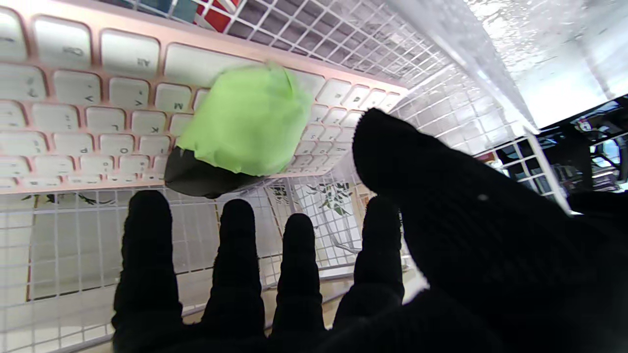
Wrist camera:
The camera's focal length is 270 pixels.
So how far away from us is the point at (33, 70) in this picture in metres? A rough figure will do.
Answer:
0.10 m.
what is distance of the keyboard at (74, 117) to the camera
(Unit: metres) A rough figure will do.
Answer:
0.13 m.
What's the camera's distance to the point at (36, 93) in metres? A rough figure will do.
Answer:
0.11 m.
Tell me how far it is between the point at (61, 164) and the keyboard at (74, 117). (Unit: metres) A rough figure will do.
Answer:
0.04 m.
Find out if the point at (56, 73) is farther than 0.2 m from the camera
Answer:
No.
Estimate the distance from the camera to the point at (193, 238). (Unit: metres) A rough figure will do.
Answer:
0.40 m.
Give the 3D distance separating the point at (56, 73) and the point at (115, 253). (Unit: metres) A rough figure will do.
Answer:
0.32 m.
